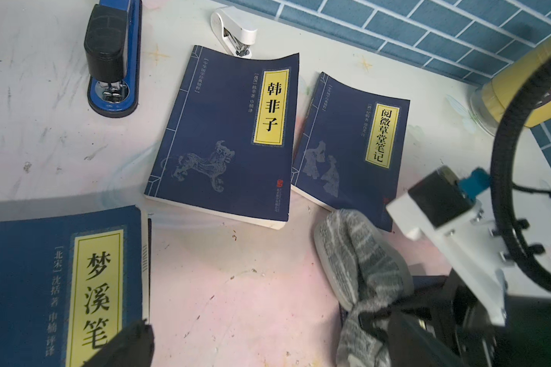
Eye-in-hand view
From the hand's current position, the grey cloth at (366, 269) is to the right.
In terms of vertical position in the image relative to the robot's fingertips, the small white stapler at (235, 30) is further up.
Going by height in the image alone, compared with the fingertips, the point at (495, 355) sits lower.
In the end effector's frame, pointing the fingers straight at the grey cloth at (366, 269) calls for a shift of 8.7 cm to the right and 8.9 cm down.
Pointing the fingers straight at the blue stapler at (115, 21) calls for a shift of 12.9 cm to the left and 9.7 cm up.
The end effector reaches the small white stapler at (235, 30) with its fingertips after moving 4.0 cm to the left, 9.1 cm up and 27.8 cm forward.
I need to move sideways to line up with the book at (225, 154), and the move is 4.4 cm to the left.
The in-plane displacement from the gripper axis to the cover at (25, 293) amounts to 13.7 cm to the left and 3.3 cm down.
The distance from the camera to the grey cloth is 23.2 cm.
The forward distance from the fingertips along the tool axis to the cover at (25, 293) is 3.9 cm.
